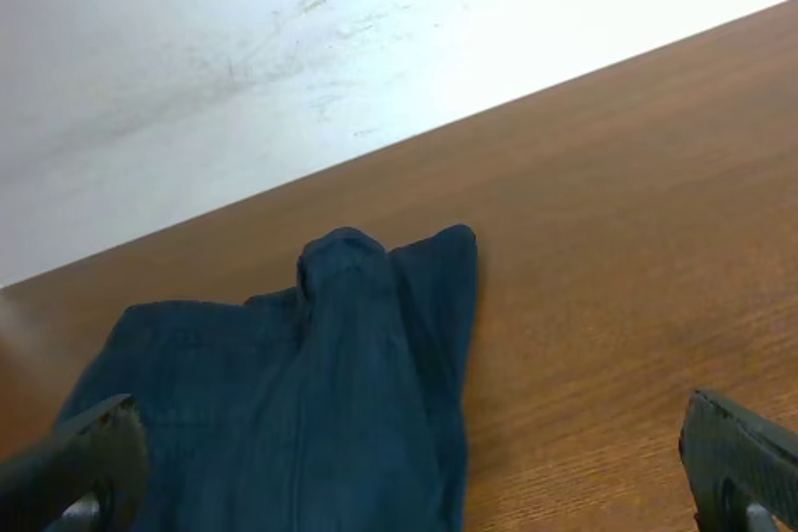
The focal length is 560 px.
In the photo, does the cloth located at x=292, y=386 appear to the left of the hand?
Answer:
yes
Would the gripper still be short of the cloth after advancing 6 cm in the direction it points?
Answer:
yes
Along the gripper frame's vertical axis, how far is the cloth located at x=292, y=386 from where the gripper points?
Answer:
11.7 cm down
